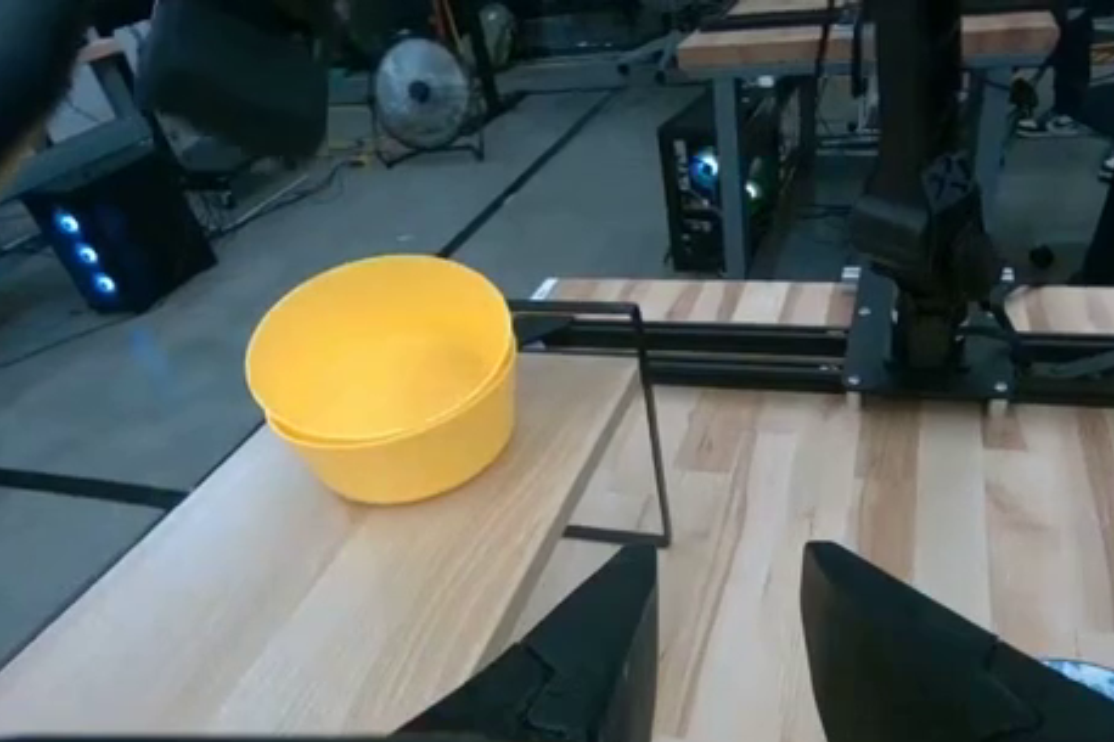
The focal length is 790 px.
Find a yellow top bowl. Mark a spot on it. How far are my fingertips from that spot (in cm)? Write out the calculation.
Where the fingertips would meet: pixel (737, 583), depth ≈ 11.0 cm
Yellow top bowl: pixel (380, 344), depth ≈ 39.0 cm
Forward = object depth − fingertip depth = 39.0 − 11.0 = 28.0 cm
Right of the fingertips ≈ -15.1 cm
Down from the fingertips ≈ -6.9 cm
Distance = √(forward² + right² + down²) = √(28.0² + (-15.1)² + (-6.9)²) = 32.6 cm
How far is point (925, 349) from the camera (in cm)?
59.4
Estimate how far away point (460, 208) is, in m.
3.50
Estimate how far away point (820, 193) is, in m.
2.92
